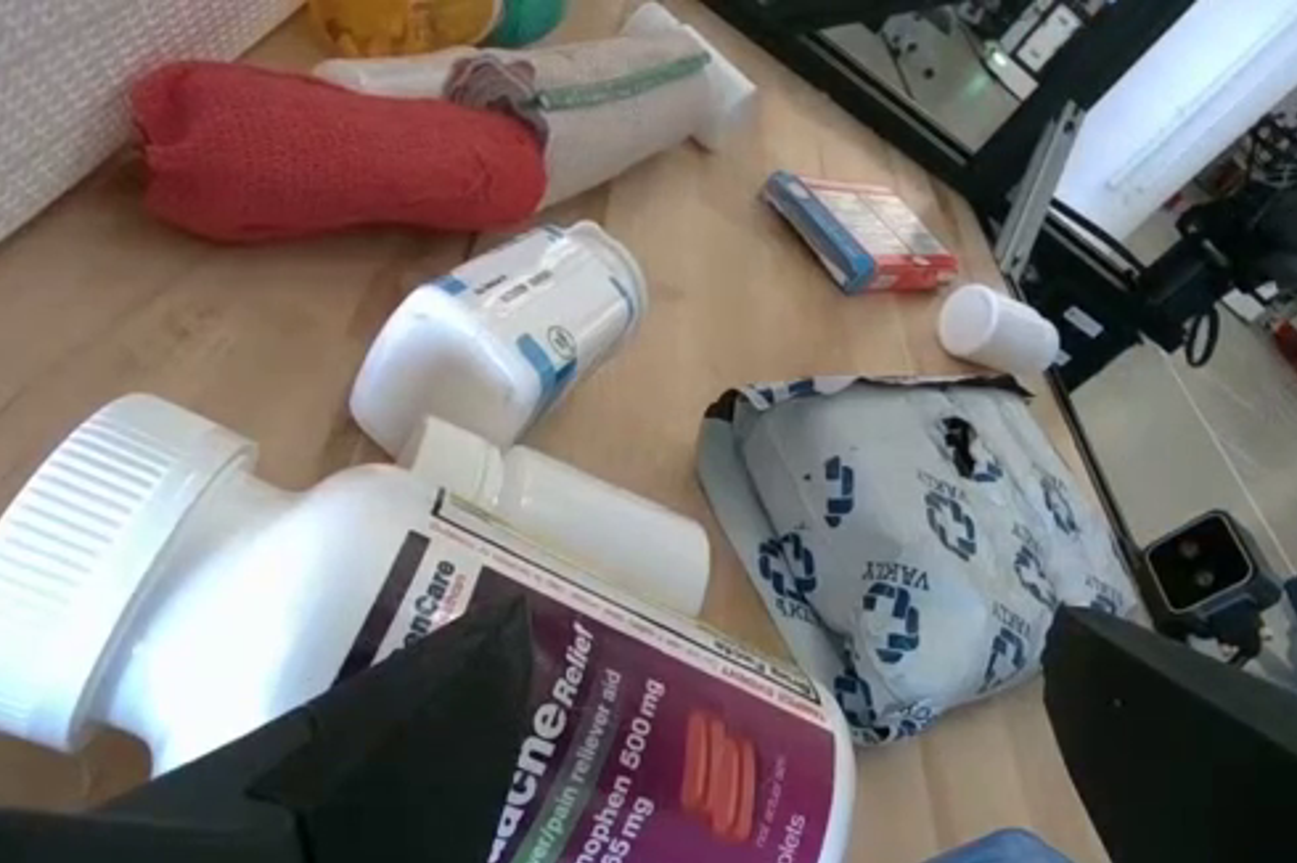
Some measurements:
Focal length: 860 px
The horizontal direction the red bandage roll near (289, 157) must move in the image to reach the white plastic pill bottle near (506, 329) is right.
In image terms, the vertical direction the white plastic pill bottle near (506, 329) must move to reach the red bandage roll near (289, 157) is up.
